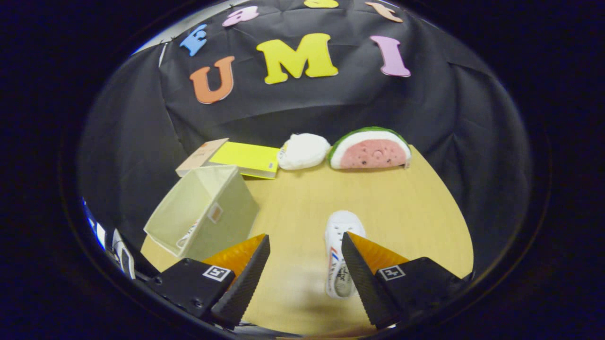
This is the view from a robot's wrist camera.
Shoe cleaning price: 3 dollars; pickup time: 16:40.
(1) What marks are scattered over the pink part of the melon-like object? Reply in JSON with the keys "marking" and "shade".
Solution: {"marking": "small spots", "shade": "dark"}
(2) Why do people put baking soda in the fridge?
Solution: People put it there because it helps absorb unpleasant smells.
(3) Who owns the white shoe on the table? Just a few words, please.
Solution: Can't tell from the photo.
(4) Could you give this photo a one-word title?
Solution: Tabletop
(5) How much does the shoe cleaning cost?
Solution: The shoe cleaning costs 3 dollars.
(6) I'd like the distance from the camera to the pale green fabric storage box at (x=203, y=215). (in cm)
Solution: About 21.2 centimetres from the camera.
